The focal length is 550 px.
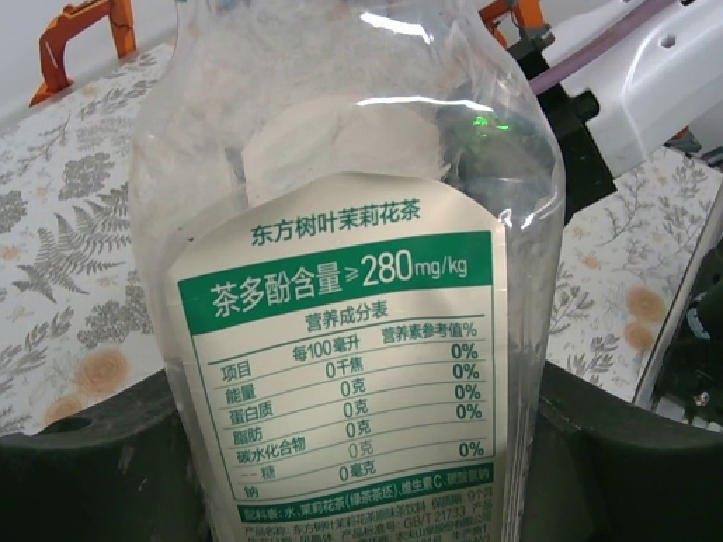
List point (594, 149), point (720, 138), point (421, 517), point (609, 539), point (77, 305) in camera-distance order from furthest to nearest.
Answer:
point (720, 138) → point (77, 305) → point (594, 149) → point (421, 517) → point (609, 539)

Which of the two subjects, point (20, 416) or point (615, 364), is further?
point (615, 364)

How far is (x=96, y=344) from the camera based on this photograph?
47.7cm

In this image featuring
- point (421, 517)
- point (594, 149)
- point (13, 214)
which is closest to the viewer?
point (421, 517)

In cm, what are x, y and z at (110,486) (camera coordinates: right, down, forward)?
(-2.8, 2.4, 6.3)

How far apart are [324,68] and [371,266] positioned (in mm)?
25

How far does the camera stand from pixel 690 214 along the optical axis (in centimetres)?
61.9

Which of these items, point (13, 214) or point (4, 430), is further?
point (13, 214)

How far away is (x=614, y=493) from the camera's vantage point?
57mm

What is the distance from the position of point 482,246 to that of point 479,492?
0.126 feet

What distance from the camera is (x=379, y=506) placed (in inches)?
3.18

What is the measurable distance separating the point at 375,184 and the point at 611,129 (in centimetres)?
20.2

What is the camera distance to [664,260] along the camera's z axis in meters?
0.576

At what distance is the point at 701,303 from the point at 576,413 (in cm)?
51.7

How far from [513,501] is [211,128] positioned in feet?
0.237

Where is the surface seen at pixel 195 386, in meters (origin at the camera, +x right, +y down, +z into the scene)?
(-0.021, 0.015, 0.072)

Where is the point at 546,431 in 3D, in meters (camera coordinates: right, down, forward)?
(0.027, 0.023, 0.080)

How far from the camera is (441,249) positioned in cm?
7.1

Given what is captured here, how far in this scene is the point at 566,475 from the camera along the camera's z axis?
0.236 feet

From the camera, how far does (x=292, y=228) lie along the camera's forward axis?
0.217 feet

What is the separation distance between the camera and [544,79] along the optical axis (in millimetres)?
240

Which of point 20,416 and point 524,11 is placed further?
point 524,11
